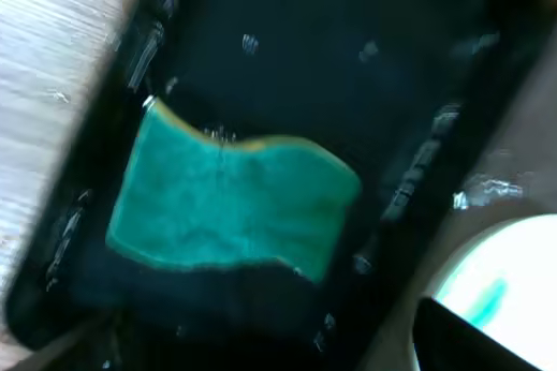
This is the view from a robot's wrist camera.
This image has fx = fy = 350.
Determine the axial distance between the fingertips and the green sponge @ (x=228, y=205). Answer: approximately 7.6 centimetres
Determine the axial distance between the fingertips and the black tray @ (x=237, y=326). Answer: approximately 9.2 centimetres
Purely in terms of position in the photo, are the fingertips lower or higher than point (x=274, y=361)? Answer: higher
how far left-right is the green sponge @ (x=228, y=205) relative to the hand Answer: 2.3 centimetres left
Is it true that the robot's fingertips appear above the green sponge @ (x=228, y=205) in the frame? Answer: no
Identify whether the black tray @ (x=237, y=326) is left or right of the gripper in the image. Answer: left
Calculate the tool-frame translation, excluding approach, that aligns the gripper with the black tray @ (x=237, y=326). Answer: 2.5 centimetres left; 10.2 centimetres down
